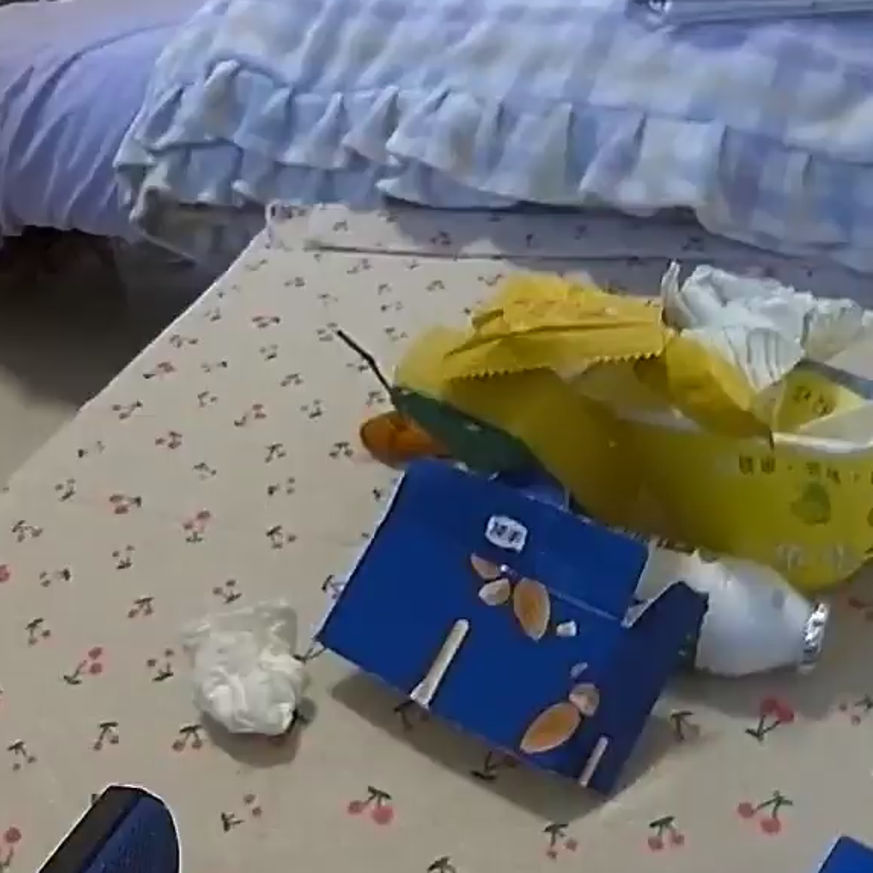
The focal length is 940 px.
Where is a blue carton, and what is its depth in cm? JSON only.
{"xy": [514, 634], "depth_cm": 27.0}
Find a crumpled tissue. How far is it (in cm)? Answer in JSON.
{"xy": [251, 663], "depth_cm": 27.8}
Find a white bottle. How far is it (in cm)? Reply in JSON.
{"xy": [753, 619], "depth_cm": 28.3}
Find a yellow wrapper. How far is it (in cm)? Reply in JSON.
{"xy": [565, 333], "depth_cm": 26.7}
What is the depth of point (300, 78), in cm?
57.0
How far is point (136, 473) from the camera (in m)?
0.378
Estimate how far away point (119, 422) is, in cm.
40.7
